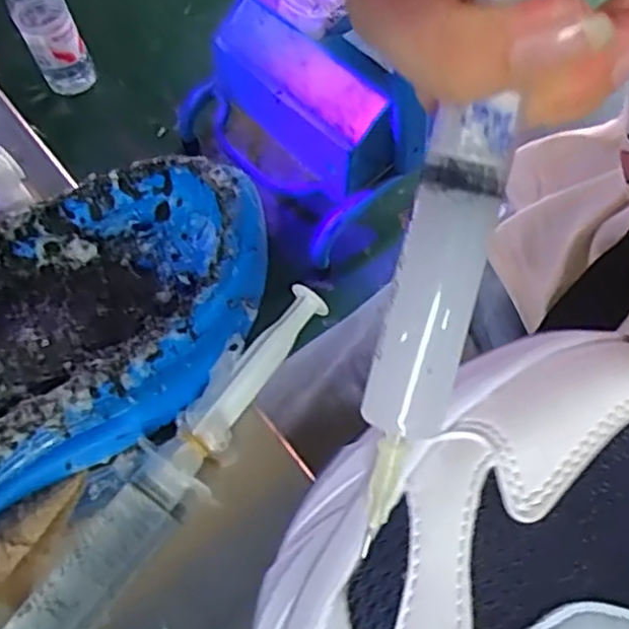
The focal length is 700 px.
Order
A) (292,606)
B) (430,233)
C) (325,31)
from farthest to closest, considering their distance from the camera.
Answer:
1. (325,31)
2. (292,606)
3. (430,233)

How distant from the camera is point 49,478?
0.242 m

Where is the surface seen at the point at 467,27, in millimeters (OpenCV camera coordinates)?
(25, -46, 110)

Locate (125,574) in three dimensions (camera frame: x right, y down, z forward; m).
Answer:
(-0.060, 0.082, 0.234)

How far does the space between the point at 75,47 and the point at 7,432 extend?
50.18 inches

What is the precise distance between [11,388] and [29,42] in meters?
1.229

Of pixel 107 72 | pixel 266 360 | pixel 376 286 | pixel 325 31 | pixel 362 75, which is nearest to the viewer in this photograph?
pixel 266 360

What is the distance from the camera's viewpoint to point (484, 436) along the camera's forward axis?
151 mm

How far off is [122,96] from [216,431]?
1284 mm

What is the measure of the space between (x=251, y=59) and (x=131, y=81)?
0.414m

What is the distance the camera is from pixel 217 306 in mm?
234

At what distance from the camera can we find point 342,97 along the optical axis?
39.29 inches

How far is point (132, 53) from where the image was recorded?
1.420 m

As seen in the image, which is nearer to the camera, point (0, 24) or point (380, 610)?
point (380, 610)

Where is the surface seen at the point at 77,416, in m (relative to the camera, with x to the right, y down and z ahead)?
(-0.072, 0.031, 0.223)

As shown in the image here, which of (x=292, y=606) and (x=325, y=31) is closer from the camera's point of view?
(x=292, y=606)

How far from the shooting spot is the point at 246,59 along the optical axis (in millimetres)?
1089

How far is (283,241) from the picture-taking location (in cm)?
115.9

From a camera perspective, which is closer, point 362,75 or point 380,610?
point 380,610

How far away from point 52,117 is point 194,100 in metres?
0.324

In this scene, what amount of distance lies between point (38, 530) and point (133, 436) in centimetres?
4.0

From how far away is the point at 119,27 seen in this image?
143.7 cm

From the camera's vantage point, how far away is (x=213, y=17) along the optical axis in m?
1.438
